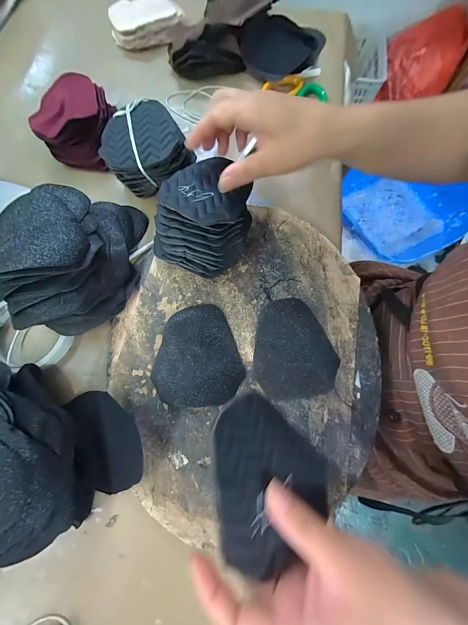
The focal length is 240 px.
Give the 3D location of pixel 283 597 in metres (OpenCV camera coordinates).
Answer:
(0.030, 0.171, 0.144)

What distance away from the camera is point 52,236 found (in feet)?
0.721

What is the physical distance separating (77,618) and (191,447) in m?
0.169

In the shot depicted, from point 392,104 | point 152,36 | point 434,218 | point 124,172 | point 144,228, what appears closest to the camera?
point 392,104

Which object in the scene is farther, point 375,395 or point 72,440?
point 375,395

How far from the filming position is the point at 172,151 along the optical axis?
10.56 inches

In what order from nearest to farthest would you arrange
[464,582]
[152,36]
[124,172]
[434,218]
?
[464,582]
[124,172]
[152,36]
[434,218]

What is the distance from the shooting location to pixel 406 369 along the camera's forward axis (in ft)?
0.900

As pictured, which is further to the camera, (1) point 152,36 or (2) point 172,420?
(1) point 152,36

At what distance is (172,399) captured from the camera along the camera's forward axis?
0.776ft

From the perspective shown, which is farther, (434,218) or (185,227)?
(434,218)

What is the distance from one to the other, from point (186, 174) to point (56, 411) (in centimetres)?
26.2

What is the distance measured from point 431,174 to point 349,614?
0.390m

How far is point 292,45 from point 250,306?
438 mm

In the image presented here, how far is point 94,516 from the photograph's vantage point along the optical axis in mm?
227

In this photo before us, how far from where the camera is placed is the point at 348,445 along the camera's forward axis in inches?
9.23

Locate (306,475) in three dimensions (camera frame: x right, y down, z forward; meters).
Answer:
(0.052, 0.117, 0.172)

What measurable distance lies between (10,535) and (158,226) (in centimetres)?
27.0

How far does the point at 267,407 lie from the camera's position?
18.3 centimetres

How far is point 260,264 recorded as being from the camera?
0.287 m

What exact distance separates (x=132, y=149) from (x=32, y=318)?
20.8cm

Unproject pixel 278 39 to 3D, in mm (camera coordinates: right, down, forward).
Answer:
(71, -430, 377)

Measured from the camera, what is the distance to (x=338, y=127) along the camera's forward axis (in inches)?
8.00
